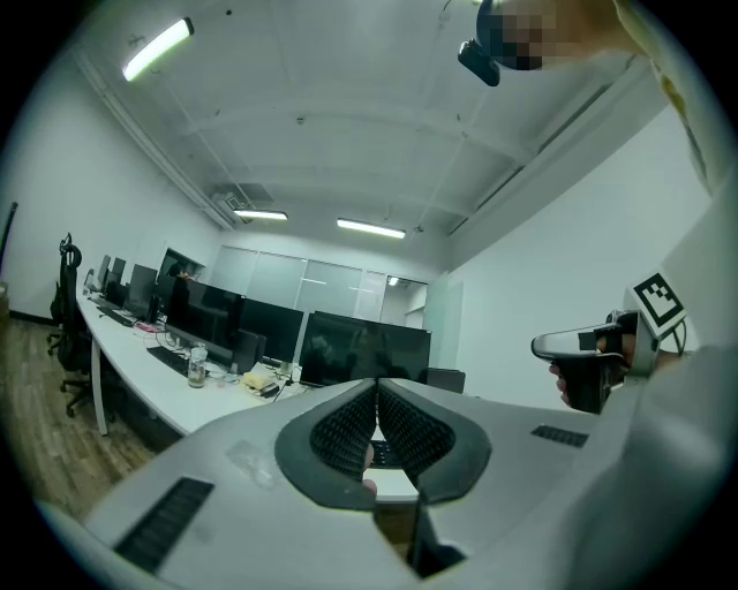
Between pixel (452, 323) and pixel (451, 355), how far is it? Use feet. 1.7 ft
Please tell me the depth of pixel (233, 388) as seen from the camera. Use feet. 2.0 ft
closest to cam between pixel (451, 355) and pixel (370, 304)? pixel (451, 355)
Any idea how far pixel (370, 304) is from pixel (337, 356)? Use feet. 8.5 ft
Taking pixel (337, 356) as the reference, how far behind it is pixel (232, 173) in depth? Use feet. 5.6 ft
Are the camera and pixel (253, 320) separated by more than 7 ft? (yes/no) no
What distance is pixel (452, 323) from the camera at? Use feet. 8.7 ft
